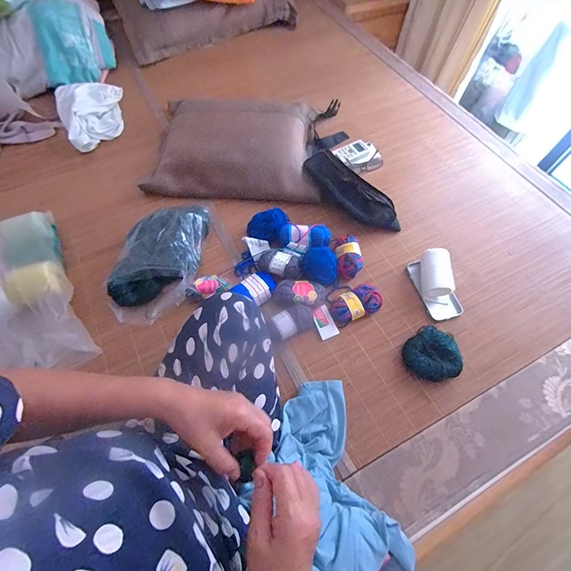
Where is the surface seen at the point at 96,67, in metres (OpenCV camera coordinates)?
(-0.668, -0.769, 1.074)

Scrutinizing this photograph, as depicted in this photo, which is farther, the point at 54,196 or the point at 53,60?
the point at 53,60

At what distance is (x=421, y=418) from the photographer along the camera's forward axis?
0.58 metres

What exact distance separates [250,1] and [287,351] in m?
1.40

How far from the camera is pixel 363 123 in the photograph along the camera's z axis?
99.5 centimetres

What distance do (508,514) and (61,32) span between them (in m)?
2.09

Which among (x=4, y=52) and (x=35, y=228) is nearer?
(x=35, y=228)

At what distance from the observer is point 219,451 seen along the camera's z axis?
0.35 metres

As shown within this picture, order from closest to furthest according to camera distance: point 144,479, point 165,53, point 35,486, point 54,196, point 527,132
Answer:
point 35,486 < point 144,479 < point 54,196 < point 165,53 < point 527,132

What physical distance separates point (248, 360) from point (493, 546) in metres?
0.95

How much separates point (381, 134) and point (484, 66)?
150.7 centimetres

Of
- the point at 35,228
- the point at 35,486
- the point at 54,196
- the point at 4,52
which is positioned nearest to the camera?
the point at 35,486

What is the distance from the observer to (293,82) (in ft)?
3.61

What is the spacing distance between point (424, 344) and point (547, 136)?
1.89m

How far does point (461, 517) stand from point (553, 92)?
216.3 cm

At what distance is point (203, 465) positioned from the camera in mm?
416

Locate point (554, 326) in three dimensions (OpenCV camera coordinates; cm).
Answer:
(58.7, 8.9, 66.3)

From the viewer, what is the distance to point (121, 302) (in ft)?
2.17

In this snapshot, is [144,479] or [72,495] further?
[144,479]

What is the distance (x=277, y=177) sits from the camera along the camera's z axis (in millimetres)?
801

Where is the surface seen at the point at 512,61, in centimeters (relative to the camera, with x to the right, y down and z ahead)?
(116.2, -114.6, 155.5)

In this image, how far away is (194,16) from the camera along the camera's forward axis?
1.17 meters

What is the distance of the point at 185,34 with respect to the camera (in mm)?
1173
